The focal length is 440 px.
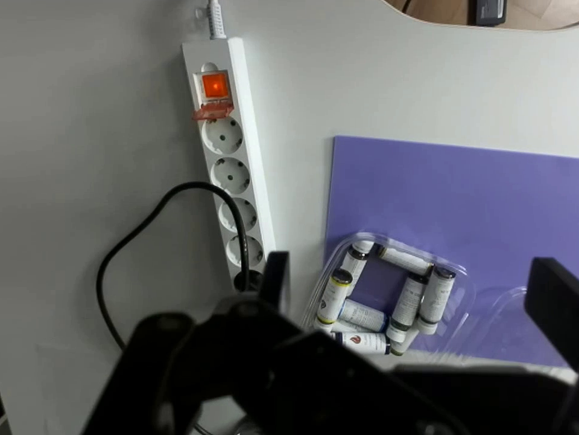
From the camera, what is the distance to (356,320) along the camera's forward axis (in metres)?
0.505

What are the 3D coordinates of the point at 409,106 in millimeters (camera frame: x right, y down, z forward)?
(119, -110, 431)

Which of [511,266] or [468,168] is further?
[511,266]

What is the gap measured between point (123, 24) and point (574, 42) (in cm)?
42.8

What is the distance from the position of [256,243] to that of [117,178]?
178mm

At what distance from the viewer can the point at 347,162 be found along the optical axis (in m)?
0.462

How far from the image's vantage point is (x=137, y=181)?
1.698ft

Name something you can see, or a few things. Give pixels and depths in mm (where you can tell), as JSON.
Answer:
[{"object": "black cable", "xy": [134, 233]}, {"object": "purple mat", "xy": [482, 199], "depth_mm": 452}, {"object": "white table", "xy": [482, 84], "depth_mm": 412}, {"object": "white power strip", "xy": [251, 180], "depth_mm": 447}]

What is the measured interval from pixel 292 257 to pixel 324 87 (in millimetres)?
196

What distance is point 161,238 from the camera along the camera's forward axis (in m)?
0.542

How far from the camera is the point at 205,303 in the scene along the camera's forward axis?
1.860 ft

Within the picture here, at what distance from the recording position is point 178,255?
21.55 inches

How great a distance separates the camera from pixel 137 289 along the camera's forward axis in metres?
0.579

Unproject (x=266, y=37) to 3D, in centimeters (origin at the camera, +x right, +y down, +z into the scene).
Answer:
(-2.1, -17.3, 43.1)

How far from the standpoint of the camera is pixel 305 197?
48.6cm

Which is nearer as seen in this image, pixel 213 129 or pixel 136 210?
pixel 213 129

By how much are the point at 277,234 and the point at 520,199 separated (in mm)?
267

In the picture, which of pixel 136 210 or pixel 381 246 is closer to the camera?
pixel 381 246
